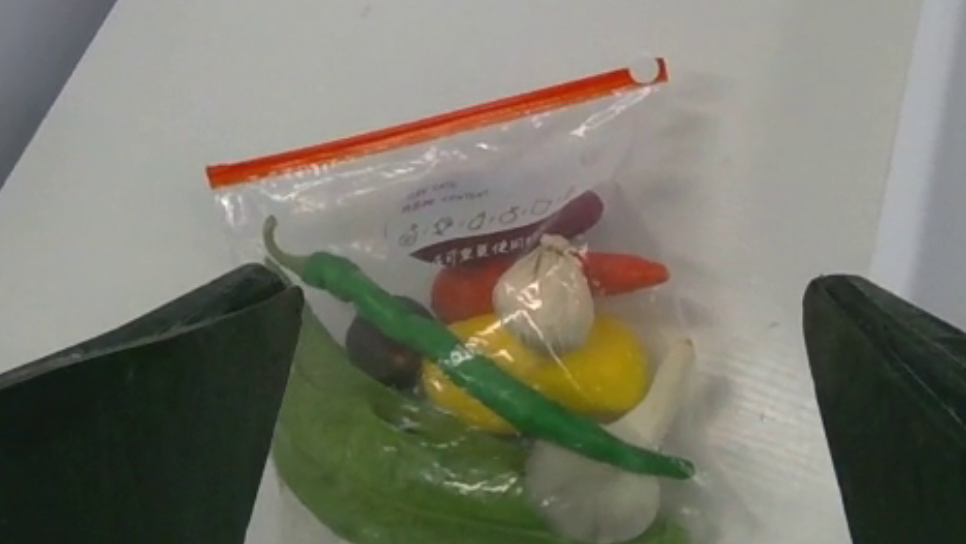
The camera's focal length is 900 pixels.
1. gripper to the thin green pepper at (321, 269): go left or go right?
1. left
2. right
1
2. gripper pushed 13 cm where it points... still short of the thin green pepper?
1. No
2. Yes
2
